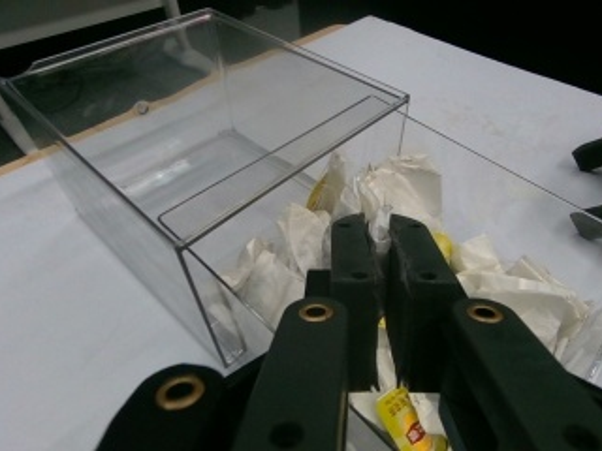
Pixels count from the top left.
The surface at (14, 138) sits 136.2 cm from the camera.
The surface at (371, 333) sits 7.9 cm from the camera.
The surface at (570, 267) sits 20.0 cm from the camera.
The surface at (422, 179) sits 23.1 cm from the camera.
